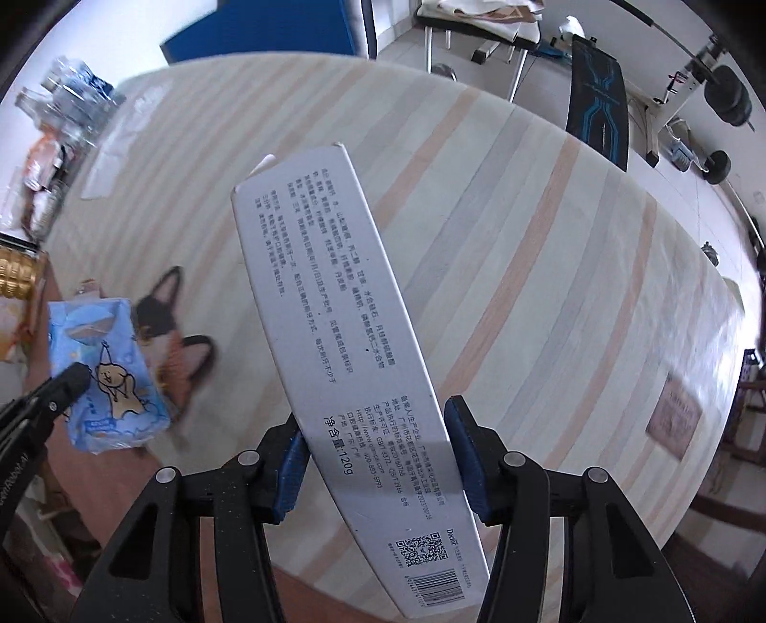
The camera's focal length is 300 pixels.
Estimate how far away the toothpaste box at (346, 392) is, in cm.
9.6
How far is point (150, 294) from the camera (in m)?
0.188
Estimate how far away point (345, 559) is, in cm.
14.2
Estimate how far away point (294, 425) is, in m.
0.092
